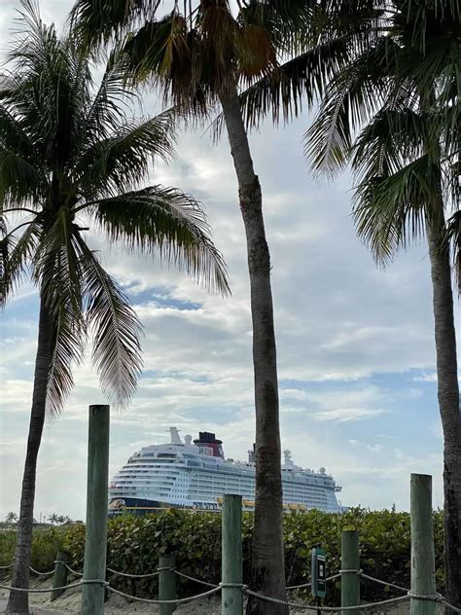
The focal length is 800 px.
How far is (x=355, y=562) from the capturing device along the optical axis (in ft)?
28.0

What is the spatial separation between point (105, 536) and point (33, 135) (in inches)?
362

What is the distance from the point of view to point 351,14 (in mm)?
10938

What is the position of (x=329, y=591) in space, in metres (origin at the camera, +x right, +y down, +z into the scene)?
(1.25, 3.59, 10.19)

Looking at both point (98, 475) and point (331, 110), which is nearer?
point (98, 475)

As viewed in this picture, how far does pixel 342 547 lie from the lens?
856 centimetres

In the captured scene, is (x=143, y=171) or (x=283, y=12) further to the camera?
(x=143, y=171)

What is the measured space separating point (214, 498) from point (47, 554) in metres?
29.7

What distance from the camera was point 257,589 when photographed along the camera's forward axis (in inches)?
331

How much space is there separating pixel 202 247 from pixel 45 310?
287cm

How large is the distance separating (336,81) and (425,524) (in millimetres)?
7779

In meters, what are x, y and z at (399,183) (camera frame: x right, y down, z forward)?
(2.09, -1.53, 9.94)

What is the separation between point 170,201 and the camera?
45.3 feet

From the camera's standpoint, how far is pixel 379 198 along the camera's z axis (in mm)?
10148

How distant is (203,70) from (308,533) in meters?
6.27

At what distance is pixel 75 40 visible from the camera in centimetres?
1162

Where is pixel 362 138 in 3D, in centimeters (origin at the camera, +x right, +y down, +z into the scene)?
(194, -249, 1185)

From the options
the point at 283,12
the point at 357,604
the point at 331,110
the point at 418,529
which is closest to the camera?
the point at 418,529

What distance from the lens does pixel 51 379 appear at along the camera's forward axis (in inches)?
609

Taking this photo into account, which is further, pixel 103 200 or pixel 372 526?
pixel 103 200

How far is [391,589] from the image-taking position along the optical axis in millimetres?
10094

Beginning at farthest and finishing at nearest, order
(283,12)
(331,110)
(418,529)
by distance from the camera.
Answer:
(331,110) > (283,12) > (418,529)

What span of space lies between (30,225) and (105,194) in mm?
1419
